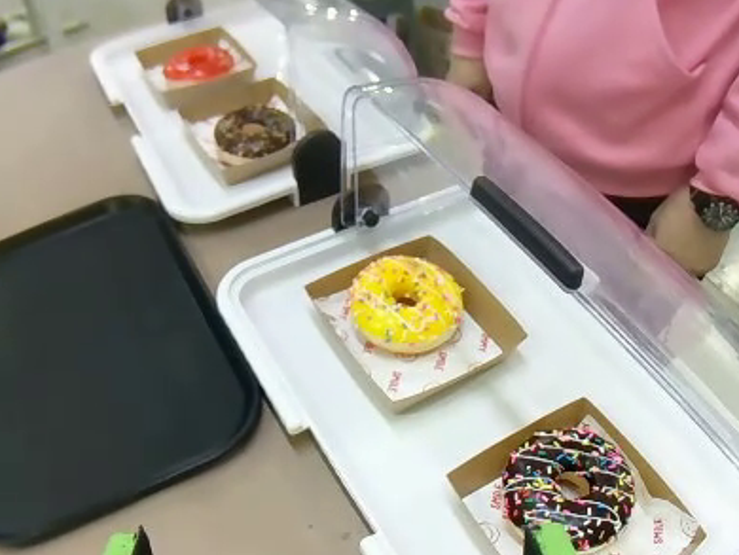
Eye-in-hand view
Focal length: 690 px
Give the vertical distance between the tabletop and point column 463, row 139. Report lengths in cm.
17.8 cm
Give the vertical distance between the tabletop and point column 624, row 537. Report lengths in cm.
1.8 cm
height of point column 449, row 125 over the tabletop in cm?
17.3 cm
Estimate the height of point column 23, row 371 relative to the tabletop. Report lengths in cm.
0.0 cm
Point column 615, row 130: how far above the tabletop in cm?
8.5 cm
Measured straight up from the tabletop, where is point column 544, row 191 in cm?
18.4 cm
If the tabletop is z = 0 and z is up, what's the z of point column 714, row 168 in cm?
10.7 cm
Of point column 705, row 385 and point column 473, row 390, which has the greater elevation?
Point column 705, row 385
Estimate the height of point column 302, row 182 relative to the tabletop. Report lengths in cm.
2.2 cm
